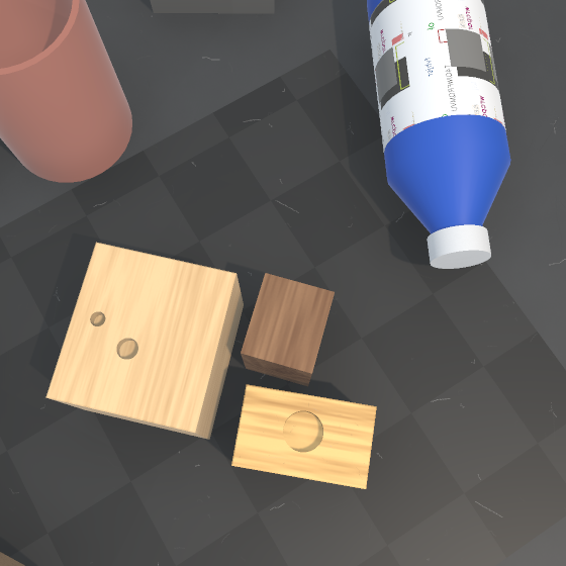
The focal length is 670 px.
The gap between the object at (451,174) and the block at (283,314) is 5.4 cm.
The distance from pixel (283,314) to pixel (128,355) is 7.2 cm.
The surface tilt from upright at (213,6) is 0°.
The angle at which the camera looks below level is 74°.
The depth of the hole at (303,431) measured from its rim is 0.5 cm.
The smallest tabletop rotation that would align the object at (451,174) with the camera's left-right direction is 86°.
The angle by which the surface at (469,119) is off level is 8°.
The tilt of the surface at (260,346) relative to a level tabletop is 0°.
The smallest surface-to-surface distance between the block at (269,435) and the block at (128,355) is 1.5 cm.
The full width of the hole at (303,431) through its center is 1.8 cm.
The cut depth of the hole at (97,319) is 0.7 cm.
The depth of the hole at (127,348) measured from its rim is 0.6 cm.
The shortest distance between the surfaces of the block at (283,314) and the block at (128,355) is 0.9 cm.
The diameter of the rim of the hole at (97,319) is 0.7 cm.
